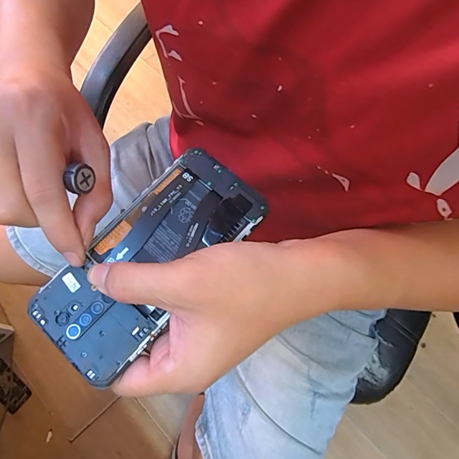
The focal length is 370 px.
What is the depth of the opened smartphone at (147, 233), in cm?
23.7
